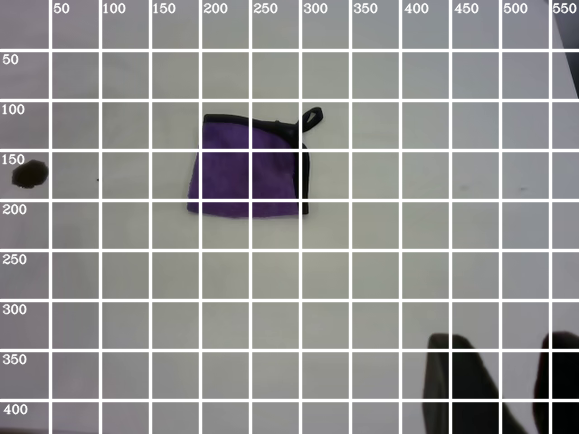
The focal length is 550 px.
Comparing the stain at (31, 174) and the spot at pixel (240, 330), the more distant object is the stain at (31, 174).
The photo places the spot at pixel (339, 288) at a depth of 19.8 inches.
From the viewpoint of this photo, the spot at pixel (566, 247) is 20.8 inches away.
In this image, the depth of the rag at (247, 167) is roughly 21.8 inches.
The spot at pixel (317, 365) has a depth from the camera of 18.3 inches.
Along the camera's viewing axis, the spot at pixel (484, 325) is 19.2 inches out.
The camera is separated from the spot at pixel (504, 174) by 22.5 inches.
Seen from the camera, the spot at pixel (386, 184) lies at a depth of 22.2 inches.
